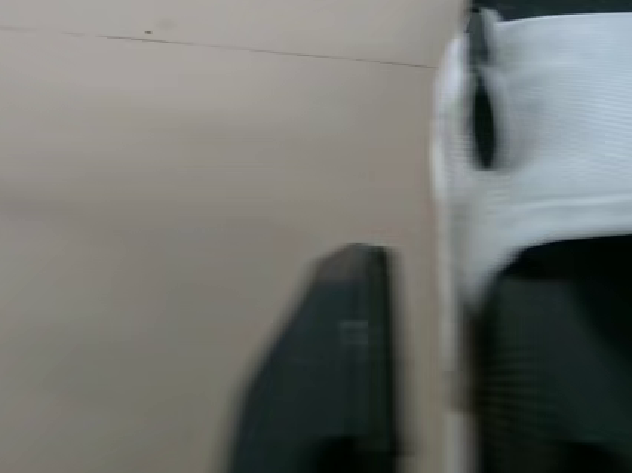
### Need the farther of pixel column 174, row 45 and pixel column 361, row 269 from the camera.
pixel column 174, row 45

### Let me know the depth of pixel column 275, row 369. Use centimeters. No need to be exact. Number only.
7

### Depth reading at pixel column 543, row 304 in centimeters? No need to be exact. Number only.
7

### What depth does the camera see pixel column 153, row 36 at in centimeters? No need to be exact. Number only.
24

